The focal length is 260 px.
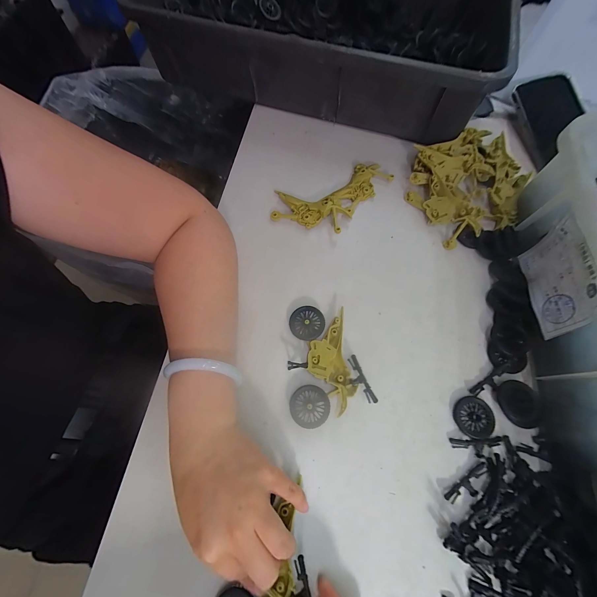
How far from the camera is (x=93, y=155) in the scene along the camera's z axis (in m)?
0.194

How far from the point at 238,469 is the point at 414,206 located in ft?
1.158

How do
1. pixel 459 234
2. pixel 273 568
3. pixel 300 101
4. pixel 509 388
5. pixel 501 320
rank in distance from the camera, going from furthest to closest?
pixel 300 101 > pixel 459 234 > pixel 501 320 > pixel 509 388 > pixel 273 568

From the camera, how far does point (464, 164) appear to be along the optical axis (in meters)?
0.339

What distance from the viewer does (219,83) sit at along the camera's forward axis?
0.383 metres

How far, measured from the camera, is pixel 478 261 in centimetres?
31.9

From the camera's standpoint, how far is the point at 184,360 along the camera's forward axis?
21.4cm

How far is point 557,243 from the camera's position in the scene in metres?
0.263

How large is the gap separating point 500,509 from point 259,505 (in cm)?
20.7

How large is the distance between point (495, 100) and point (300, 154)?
33.7cm

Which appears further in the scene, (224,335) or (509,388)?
(509,388)

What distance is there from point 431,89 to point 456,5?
0.319 m

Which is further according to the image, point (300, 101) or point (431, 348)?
point (300, 101)

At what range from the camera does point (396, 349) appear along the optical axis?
282 millimetres

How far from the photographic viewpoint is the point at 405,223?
340 mm

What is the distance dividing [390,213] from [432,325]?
157 millimetres

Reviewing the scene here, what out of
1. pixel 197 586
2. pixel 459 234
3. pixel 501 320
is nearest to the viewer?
pixel 197 586

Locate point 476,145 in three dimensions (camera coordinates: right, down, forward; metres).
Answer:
(0.245, -0.211, 0.361)

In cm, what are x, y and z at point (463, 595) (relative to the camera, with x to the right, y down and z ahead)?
(13.3, 24.0, 21.2)

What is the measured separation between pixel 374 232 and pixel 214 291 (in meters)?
0.215

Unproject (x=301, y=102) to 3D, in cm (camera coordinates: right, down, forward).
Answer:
(0.4, -28.0, 37.5)

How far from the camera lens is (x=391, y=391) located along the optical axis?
0.266 metres
